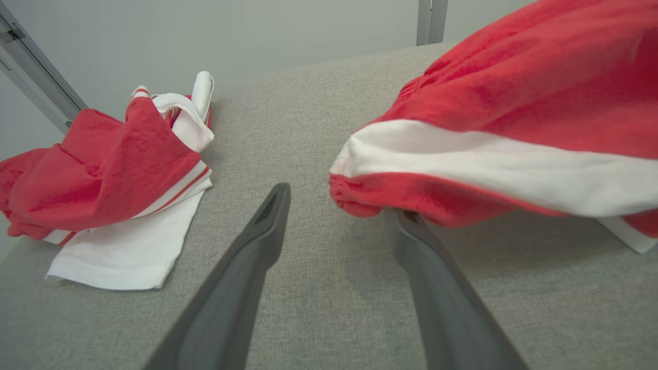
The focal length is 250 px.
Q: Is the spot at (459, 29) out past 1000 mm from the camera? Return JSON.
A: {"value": false}
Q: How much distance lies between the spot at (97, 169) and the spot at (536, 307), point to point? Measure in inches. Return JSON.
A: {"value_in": 12.1}
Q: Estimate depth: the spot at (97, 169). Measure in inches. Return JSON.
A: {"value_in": 7.6}
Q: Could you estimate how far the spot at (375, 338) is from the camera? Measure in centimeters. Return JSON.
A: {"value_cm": 13.1}
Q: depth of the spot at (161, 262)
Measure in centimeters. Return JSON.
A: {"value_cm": 17.1}
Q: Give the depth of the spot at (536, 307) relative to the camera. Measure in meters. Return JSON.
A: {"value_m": 0.127}
